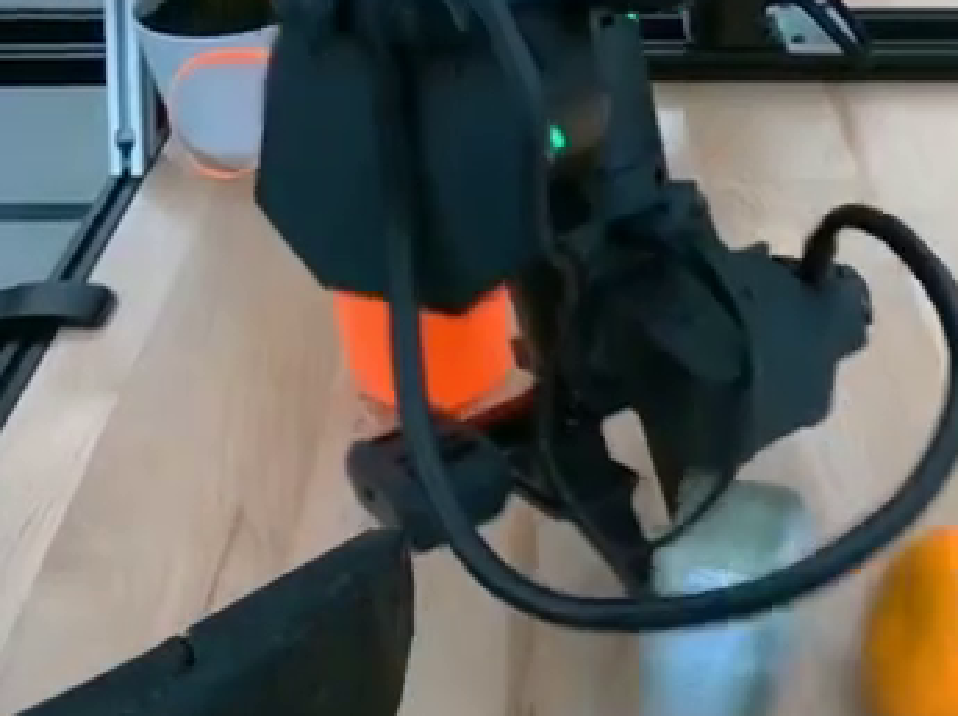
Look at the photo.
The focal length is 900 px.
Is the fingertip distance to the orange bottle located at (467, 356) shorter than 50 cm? yep
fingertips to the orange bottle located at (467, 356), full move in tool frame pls left 6.7 cm, down 5.6 cm and forward 26.3 cm
